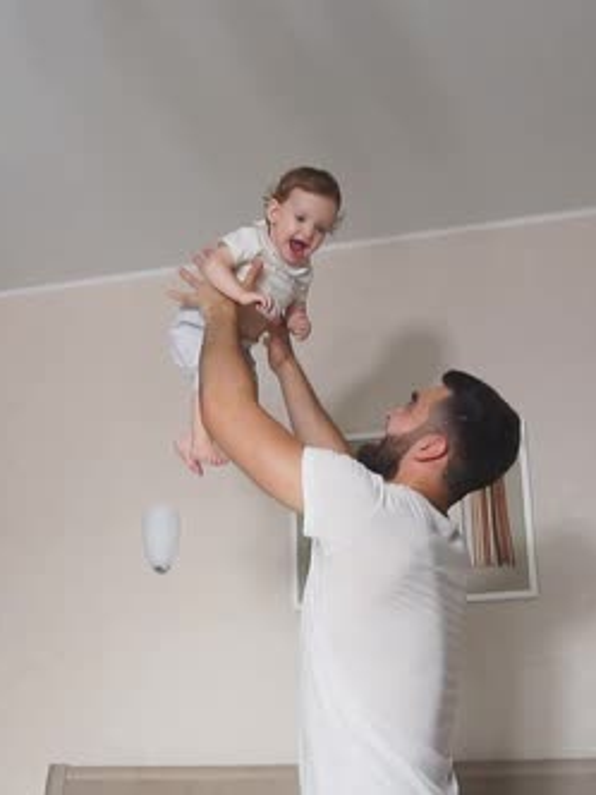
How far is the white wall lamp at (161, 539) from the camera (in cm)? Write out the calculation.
Opposite edges: (161, 505), (161, 574)
Real size ≈ 18.6 cm
Size in the image = 574 - 505 = 69 px
Focal length ≈ 1080 px
Distance = focal length · real size / size in the image = 1080 · 18.6 / 69 = 291.1 cm
